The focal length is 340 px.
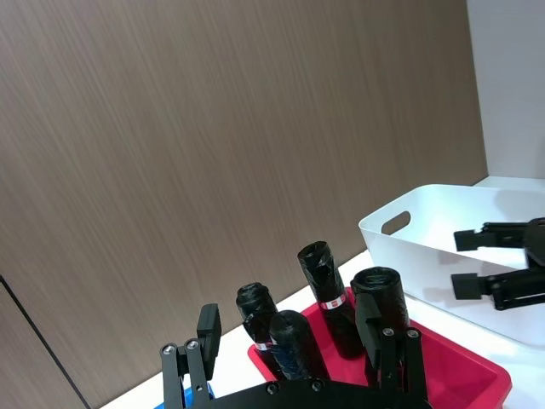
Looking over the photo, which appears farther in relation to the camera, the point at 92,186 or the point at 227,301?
the point at 227,301

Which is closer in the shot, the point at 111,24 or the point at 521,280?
the point at 521,280

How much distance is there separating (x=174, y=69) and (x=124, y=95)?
8.4 centimetres

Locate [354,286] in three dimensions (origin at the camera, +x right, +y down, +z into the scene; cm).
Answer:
(8.1, 8.7, 33.5)

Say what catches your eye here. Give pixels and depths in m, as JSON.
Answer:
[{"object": "black cylinders", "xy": [327, 297], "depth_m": 0.430}]

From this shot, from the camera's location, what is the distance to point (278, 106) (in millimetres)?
593

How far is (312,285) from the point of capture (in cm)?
43.4

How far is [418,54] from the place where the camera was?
0.705 meters

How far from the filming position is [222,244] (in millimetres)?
581

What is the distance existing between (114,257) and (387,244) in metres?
0.420

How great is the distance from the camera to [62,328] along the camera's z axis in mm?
487

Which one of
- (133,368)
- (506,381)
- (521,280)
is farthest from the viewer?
(133,368)

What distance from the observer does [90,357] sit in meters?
0.509

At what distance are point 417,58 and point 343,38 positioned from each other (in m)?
0.190

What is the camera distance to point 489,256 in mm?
561

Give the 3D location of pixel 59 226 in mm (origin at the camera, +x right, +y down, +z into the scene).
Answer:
(-304, 37, 471)

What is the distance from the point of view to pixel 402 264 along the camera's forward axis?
51.4 cm
